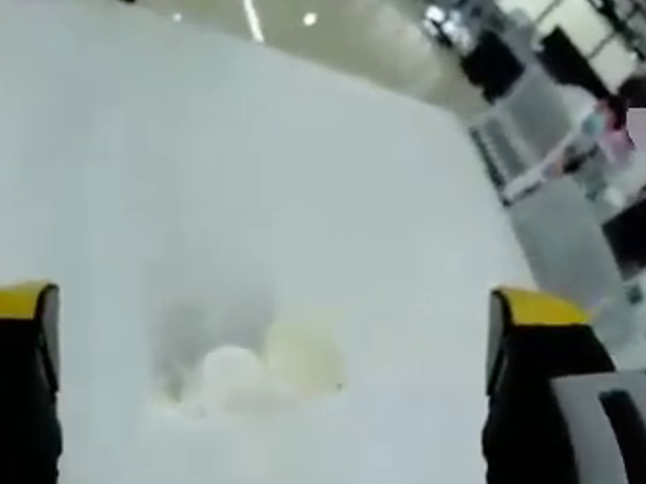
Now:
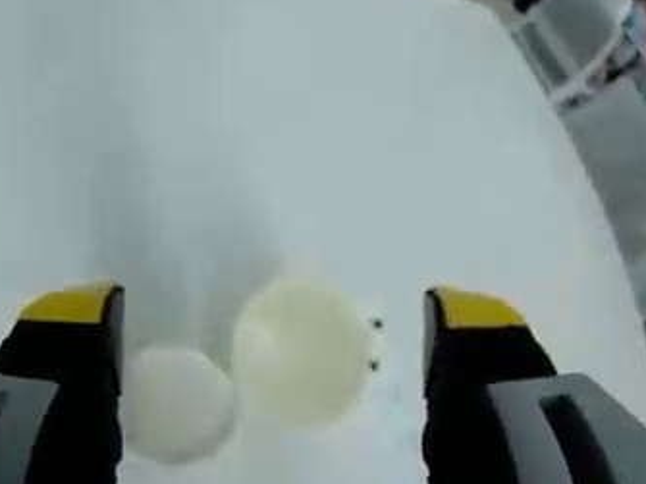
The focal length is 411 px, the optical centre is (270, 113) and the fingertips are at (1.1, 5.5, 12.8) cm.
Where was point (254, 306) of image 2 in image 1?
[252, 344]
